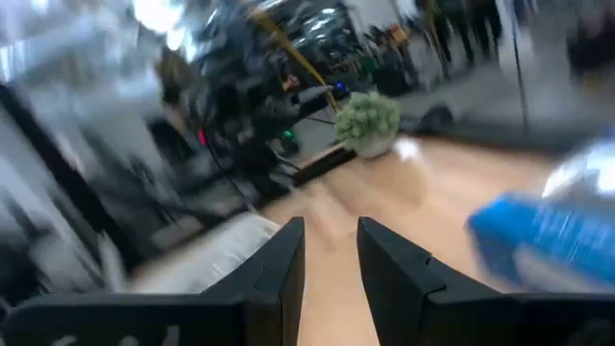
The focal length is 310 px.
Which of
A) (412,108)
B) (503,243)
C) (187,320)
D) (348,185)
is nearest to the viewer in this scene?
(187,320)

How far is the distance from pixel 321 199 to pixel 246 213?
0.203m

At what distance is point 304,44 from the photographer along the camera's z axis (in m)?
4.787

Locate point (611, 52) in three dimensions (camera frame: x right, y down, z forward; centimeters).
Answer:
(237.2, -95.2, 239.1)

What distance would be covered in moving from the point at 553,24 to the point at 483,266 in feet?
15.909

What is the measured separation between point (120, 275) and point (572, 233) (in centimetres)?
75.5

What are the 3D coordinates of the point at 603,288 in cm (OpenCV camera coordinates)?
(18.6, 7.1, 19.2)

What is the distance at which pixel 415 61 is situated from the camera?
4566 millimetres

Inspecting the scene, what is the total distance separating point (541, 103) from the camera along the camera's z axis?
250.5 centimetres

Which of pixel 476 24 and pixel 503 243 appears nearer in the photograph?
pixel 503 243

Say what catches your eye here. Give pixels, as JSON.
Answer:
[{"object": "tray", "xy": [226, 244]}]

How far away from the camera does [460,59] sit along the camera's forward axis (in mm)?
4395

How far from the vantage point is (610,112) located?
1.965 m

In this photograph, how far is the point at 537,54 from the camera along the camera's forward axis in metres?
3.639

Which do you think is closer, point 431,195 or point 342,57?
point 431,195

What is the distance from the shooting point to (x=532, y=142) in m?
0.452

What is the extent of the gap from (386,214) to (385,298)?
1.361ft

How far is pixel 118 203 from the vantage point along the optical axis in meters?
0.687
